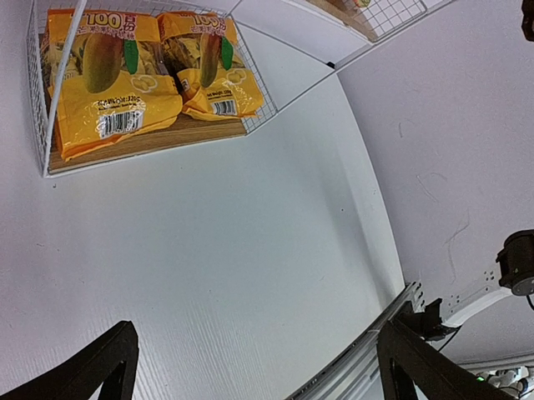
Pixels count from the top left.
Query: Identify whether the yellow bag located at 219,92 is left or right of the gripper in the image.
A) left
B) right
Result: A)
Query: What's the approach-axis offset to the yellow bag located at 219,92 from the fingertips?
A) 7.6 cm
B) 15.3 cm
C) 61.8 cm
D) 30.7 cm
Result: D)
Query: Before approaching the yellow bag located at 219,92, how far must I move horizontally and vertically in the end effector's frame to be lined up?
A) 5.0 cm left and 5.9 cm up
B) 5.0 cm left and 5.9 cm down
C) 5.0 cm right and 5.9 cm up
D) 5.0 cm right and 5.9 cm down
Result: A)
